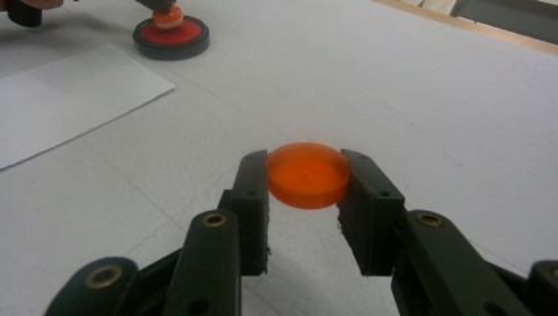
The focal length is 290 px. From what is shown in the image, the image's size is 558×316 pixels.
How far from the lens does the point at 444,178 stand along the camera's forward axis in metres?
0.18

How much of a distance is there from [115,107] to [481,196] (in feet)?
0.83

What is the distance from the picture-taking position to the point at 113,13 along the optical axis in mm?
310

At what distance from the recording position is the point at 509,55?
30.8 centimetres

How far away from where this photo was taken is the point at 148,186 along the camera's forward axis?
0.16m

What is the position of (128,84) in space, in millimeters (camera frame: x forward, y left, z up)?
(225, 119, 58)

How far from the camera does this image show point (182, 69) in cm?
24.6

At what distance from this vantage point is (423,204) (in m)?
0.17

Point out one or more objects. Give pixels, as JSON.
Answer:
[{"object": "orange disc-shaped lid", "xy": [307, 173]}]

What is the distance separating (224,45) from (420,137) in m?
0.20

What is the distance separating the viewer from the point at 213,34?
29.2 centimetres

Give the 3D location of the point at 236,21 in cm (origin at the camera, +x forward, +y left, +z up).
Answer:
(31.7, 4.7, 15.1)

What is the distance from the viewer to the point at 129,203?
155 mm

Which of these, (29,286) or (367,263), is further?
(29,286)

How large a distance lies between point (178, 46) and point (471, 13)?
1619mm

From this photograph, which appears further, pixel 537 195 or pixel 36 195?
pixel 537 195

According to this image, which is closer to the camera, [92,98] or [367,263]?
[367,263]

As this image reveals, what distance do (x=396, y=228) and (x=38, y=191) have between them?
181mm
